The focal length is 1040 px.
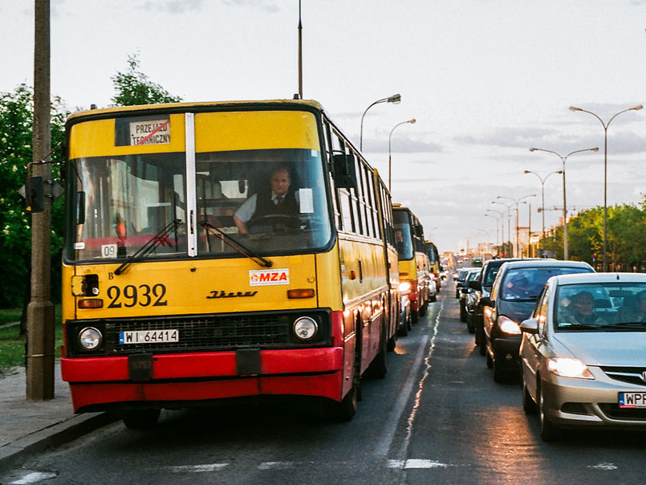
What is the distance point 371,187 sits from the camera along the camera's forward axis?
584 inches

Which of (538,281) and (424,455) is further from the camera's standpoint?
(538,281)

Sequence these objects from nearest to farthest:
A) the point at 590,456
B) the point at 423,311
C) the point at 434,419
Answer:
the point at 590,456
the point at 434,419
the point at 423,311

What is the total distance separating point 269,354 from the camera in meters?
8.59

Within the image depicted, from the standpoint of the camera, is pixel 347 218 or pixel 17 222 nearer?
pixel 347 218

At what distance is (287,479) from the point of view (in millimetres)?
7487

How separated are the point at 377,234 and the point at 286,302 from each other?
6686 millimetres

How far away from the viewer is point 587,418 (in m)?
8.26

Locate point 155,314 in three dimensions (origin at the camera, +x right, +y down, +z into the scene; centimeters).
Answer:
(-139, 59, 867)

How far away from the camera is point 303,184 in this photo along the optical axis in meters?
8.94

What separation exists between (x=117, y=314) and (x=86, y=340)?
353mm

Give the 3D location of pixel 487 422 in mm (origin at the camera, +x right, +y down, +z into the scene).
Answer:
(1593, 1745, 10083)

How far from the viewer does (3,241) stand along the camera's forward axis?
2710 cm

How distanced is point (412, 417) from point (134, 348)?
3.22 m

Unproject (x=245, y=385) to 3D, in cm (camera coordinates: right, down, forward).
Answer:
(-65, 118, 869)

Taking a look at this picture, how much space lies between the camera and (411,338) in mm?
23647

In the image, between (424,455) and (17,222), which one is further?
(17,222)

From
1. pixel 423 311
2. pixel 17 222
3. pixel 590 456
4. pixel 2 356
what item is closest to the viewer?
pixel 590 456

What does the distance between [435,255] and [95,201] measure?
2329 inches

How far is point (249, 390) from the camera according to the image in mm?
8715

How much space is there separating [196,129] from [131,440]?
9.83 feet

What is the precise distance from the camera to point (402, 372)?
1541 cm

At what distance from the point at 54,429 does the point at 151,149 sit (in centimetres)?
287
